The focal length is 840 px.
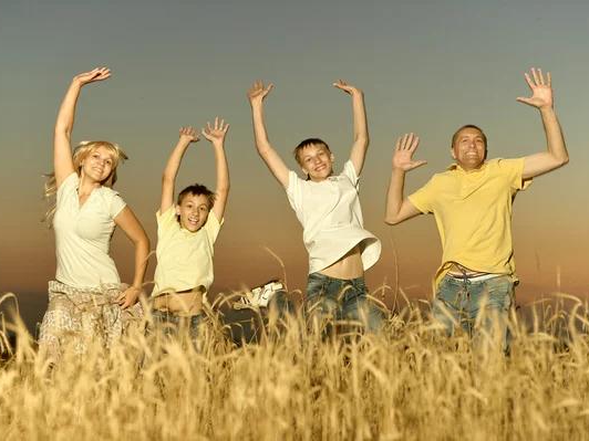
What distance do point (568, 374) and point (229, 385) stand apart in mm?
2194

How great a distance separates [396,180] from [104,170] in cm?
232

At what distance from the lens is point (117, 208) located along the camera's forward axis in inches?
241

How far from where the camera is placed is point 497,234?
631 cm

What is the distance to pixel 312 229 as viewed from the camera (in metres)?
6.79

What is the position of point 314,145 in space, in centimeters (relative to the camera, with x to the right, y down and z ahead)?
(17, -64, 705)

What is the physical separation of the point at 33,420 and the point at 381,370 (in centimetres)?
178

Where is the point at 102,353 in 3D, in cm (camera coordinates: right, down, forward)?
(-116, 80, 505)

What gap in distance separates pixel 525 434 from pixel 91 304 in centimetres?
305

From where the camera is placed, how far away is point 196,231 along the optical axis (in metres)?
7.58

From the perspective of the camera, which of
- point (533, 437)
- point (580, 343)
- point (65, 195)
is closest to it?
point (533, 437)

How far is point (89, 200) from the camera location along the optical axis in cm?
607

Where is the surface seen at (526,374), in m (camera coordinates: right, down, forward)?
(1.38, 0.91, 4.95)

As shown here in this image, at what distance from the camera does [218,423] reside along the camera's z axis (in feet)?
14.2

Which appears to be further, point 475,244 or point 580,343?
point 475,244

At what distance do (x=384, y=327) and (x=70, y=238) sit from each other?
7.63 feet

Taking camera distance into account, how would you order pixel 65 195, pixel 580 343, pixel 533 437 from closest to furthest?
pixel 533 437 < pixel 580 343 < pixel 65 195

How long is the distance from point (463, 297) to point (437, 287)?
0.94 feet

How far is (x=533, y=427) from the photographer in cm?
394

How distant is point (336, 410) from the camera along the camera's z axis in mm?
4206

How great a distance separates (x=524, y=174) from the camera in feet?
21.4

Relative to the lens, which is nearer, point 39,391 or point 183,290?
point 39,391

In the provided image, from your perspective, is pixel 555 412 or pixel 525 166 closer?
pixel 555 412
